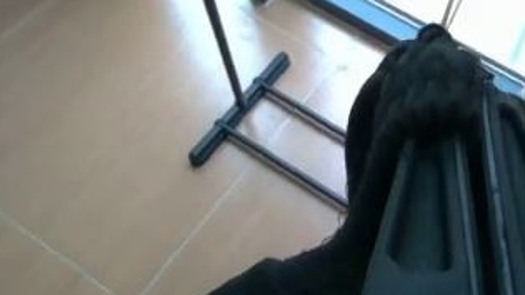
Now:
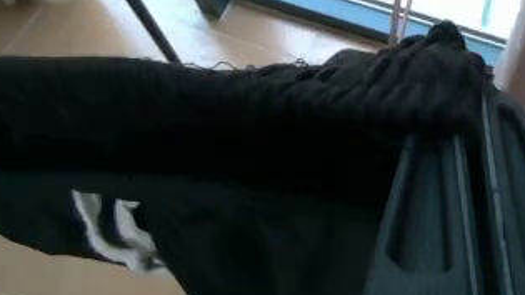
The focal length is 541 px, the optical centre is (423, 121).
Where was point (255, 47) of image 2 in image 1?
[291, 37]
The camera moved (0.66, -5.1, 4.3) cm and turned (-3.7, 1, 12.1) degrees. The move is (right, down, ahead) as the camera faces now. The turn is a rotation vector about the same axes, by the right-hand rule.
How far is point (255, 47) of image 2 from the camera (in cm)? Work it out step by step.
Same point in image 1: (291, 37)
Lens distortion: small
Corrected for the turn = (291, 37) rotated by (3.7, -1, -12.1) degrees = (261, 32)
Shift in y = 32 − 47 = -15 px
Pixels from centre = 32 − 121 = -89 px
Depth = (focal length × move down − pixels from centre × move ahead) ÷ shift = (541 × (-5.1) − (-89) × 4.3) ÷ (-15) = (-2759.1 − (-382.7)) ÷ (-15) = -2376.4 ÷ (-15) = 158.4 cm
